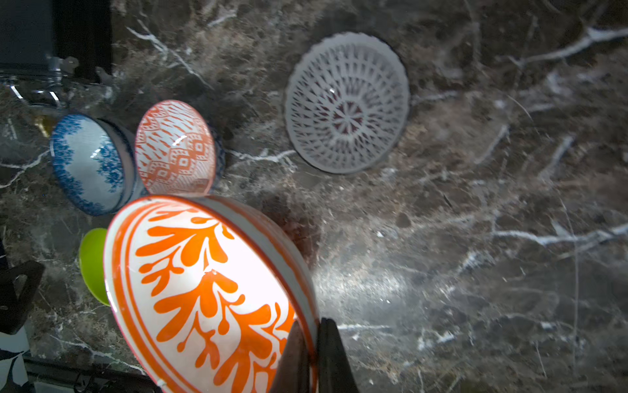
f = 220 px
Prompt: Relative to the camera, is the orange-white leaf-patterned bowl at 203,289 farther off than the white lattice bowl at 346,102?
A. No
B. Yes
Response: A. No

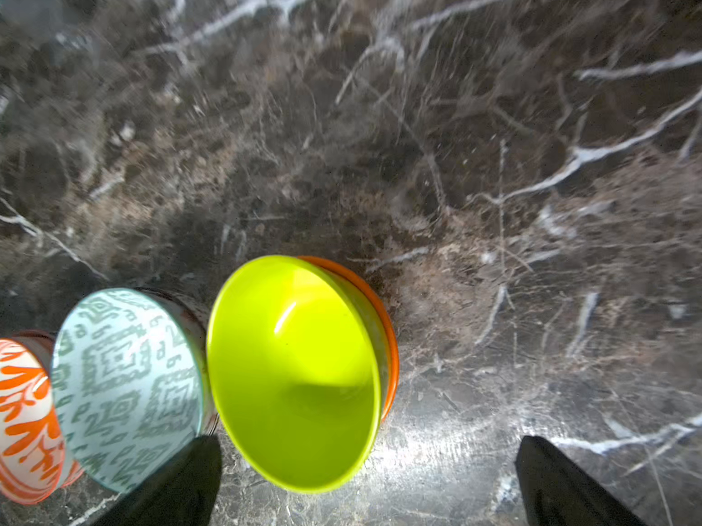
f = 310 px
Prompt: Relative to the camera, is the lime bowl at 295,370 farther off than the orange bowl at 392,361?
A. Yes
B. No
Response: A. Yes

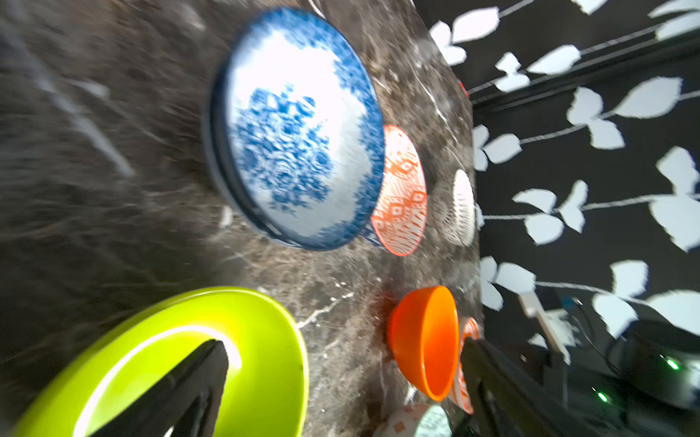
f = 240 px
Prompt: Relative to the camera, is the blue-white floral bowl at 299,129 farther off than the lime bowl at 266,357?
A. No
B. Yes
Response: B. Yes

